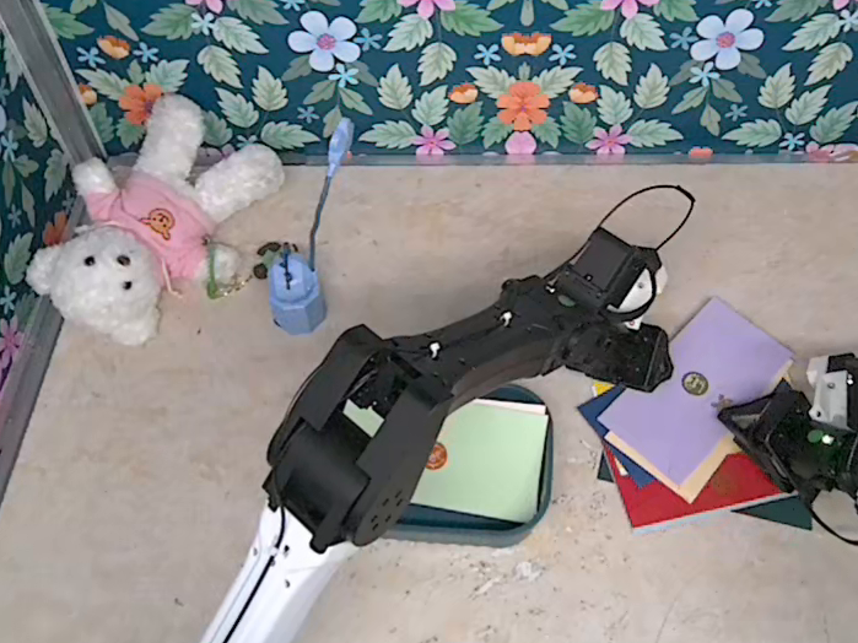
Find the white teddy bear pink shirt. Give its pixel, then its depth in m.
(134, 239), 1.019 m
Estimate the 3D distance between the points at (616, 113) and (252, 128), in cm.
49.3
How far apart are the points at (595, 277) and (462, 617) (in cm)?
34.8
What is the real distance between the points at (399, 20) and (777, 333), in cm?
58.5
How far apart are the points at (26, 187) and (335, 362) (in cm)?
69.5
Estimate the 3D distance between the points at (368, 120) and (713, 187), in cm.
47.3
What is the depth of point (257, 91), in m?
1.177
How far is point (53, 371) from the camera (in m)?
1.031
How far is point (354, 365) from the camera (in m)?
0.621
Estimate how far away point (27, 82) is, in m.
1.122
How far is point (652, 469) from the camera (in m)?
0.935
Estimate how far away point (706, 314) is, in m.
1.057
